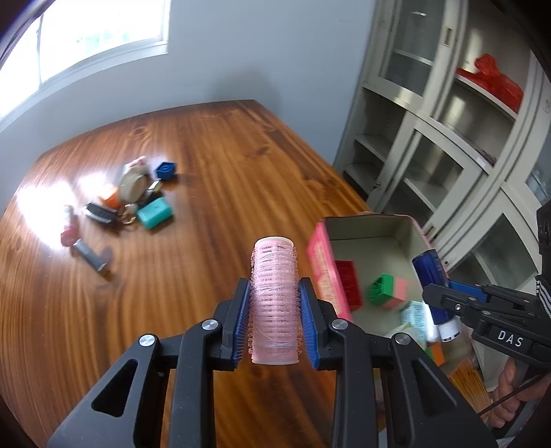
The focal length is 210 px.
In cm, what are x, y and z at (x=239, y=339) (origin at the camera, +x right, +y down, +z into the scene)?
(-1.3, 4.5, 7.8)

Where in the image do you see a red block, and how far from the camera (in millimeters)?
(349,282), 242 millimeters

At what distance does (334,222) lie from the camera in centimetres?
27.1

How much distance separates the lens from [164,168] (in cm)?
35.3

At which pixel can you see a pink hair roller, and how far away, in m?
[273,302], 0.103 m

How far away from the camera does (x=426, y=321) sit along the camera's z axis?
20.2cm

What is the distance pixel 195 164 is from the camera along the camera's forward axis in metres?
0.40

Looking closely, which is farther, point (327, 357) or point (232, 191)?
point (232, 191)

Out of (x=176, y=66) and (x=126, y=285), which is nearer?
(x=126, y=285)

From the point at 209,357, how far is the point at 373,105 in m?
1.39

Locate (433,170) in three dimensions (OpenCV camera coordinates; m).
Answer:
(0.975, -0.361, 0.975)

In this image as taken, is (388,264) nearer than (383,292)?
No

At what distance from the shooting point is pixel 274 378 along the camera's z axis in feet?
0.60

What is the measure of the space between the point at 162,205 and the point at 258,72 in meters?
0.76

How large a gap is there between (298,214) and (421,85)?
91.0 cm

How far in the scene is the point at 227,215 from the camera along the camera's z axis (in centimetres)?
32.0

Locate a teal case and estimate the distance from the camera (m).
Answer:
(155, 213), 0.283 m

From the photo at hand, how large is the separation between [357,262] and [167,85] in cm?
86.3

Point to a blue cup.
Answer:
(166, 170)

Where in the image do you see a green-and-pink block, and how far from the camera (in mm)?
(388, 288), 230 mm

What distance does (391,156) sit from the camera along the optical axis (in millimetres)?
888

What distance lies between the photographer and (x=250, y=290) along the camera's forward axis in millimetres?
112
